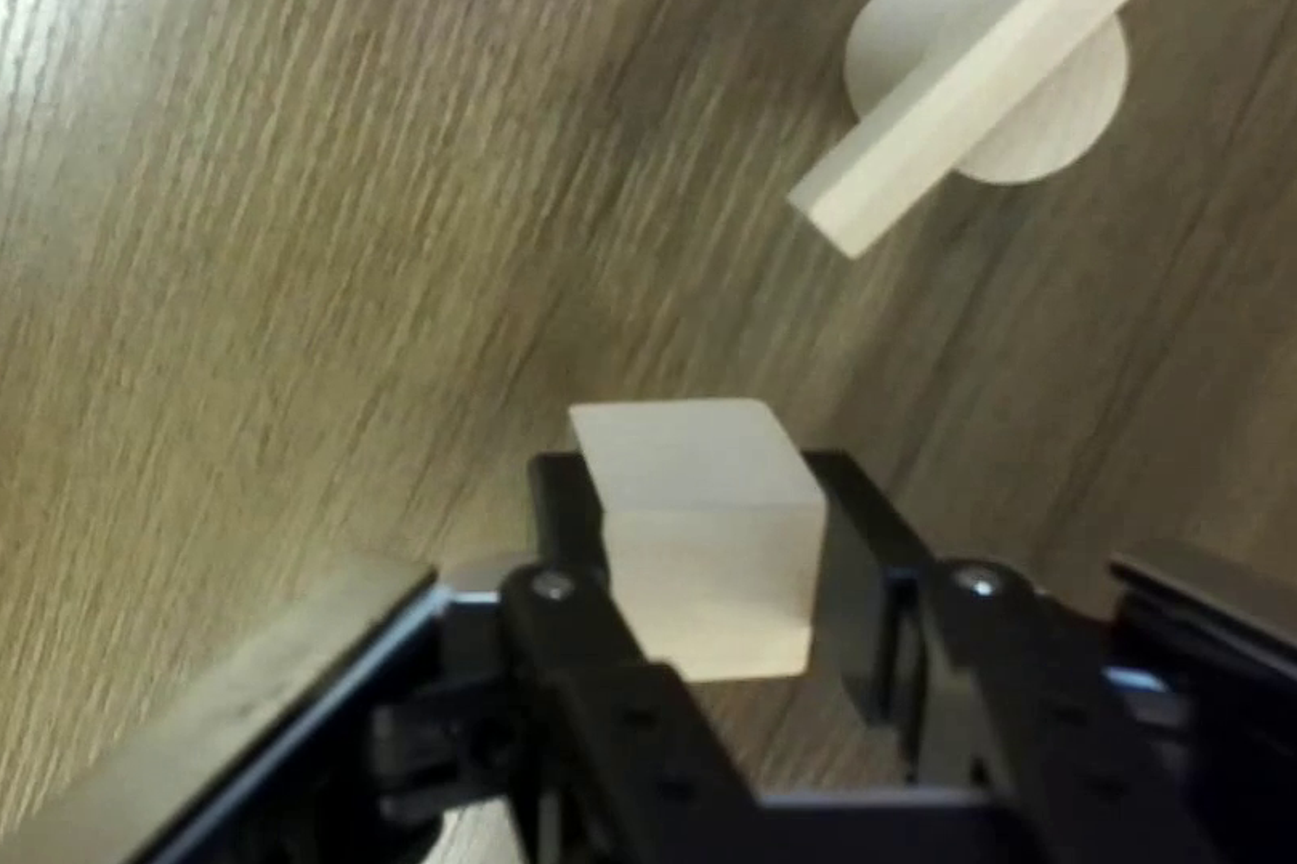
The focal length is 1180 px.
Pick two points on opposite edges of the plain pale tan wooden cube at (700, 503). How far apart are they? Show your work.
True size ≈ 4.2 cm
Edge pixels: (695, 400), (709, 682)
Size in pixels = √((709 − 695)² + (682 − 400)²) = 282 px
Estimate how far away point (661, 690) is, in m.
0.100
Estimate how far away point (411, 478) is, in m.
0.210
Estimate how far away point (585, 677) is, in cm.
10.3
